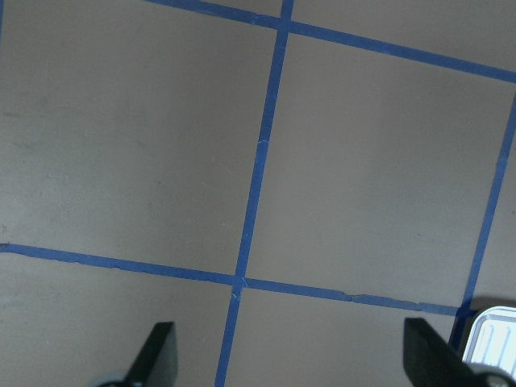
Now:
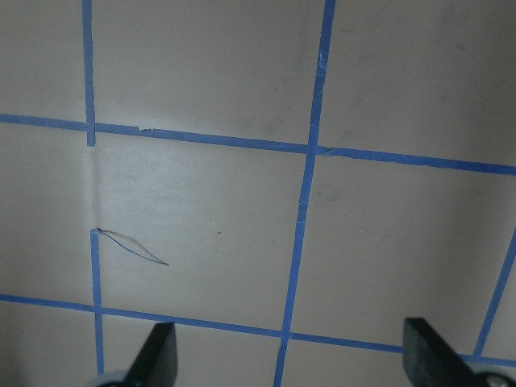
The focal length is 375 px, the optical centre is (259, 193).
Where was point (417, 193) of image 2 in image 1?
[108, 299]
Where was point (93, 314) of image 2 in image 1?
out of view
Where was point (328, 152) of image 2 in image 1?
out of view
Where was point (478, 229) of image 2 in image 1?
[182, 341]
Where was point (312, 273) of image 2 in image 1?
out of view
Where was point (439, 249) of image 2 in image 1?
hidden
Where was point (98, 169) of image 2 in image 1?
out of view
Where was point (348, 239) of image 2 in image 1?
[32, 351]
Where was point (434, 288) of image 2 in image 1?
out of view
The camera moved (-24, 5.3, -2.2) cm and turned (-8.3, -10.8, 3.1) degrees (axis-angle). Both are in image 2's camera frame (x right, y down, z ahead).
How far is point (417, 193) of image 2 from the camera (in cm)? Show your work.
Same point in image 1: (108, 299)
Lens distortion: small
Without the rotation = (108, 299) rotated by (8.3, 10.8, -3.1) degrees = (192, 244)
Shift in x = 192 - 417 = -225 px
Pixels from centre = 192 - 259 = -67 px
Depth = (focal length * move right - pixels from centre * move ahead) / shift = (375 * (-24) - (-67) * (-2.2)) / (-225) = (-9000 - 147.4) / (-225) = -9147.4 / (-225) = 40.7 cm
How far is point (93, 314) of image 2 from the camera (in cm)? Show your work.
Same point in image 1: out of view, so can't triangulate
Depth by eye: about 49.2 cm
